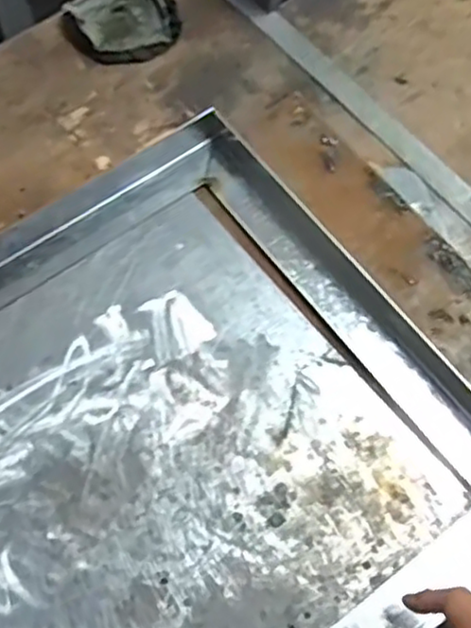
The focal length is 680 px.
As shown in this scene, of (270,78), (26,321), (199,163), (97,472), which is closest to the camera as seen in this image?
(97,472)

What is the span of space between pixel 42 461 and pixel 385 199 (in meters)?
0.517

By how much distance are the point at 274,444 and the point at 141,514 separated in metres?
0.161

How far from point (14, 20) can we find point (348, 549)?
4.645ft

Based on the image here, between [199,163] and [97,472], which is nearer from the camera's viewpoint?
[97,472]

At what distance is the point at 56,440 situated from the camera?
29.04 inches

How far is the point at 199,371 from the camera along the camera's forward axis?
767 mm

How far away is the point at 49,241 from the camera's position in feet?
2.746

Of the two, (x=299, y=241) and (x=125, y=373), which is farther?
(x=299, y=241)

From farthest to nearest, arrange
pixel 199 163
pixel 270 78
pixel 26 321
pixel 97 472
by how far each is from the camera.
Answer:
pixel 270 78, pixel 199 163, pixel 26 321, pixel 97 472

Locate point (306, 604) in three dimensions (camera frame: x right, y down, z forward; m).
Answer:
(0.072, 0.292, 0.662)

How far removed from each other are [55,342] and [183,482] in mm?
225

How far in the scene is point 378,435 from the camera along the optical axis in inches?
29.01

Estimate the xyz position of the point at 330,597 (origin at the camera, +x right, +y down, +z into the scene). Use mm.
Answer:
(96, 285, 664)

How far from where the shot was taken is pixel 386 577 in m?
0.671

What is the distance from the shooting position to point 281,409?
75.2 centimetres

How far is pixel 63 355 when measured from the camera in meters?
0.782

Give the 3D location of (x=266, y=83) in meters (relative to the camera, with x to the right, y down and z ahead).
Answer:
(0.044, -0.327, 0.989)

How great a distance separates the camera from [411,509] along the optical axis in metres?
0.702

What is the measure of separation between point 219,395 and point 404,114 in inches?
19.17

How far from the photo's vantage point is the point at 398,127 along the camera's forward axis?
3.092 feet

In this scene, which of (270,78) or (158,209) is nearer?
(158,209)

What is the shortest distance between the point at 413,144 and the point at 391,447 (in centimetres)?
42.7
